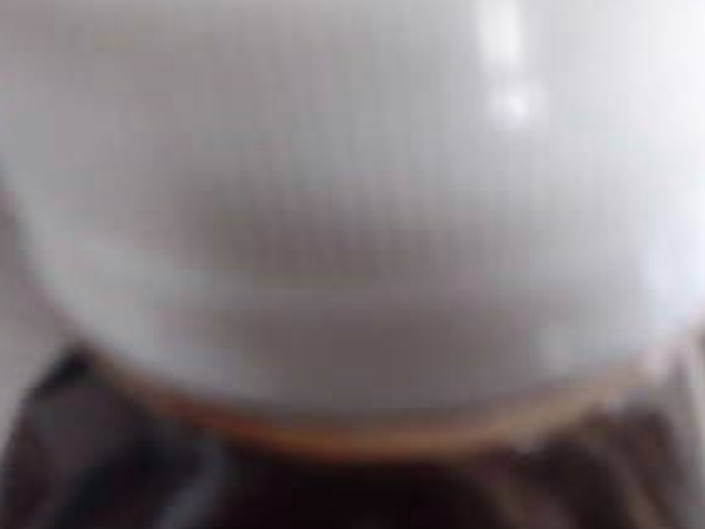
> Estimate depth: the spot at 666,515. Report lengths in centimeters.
22.4
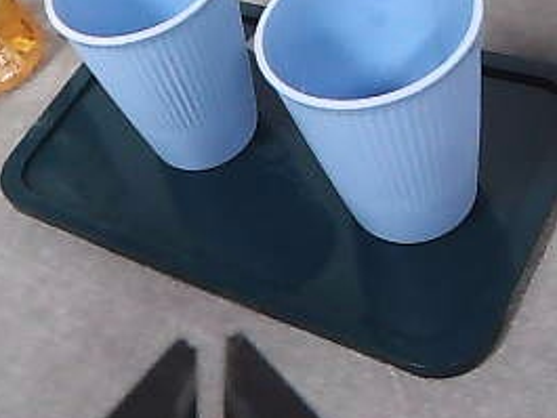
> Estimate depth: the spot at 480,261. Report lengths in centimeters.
40.0
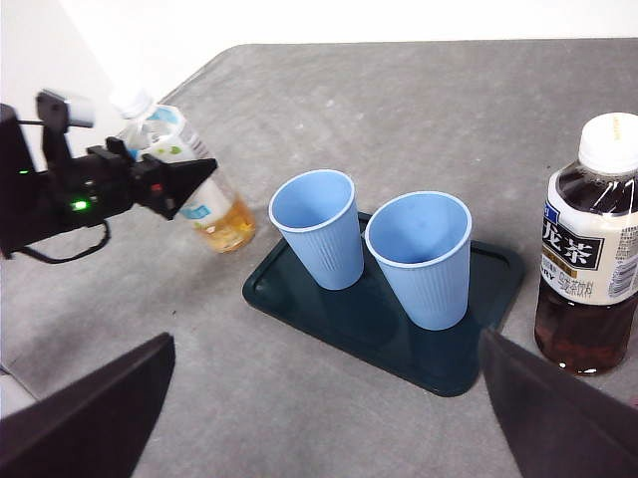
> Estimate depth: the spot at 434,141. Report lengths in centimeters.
59.7
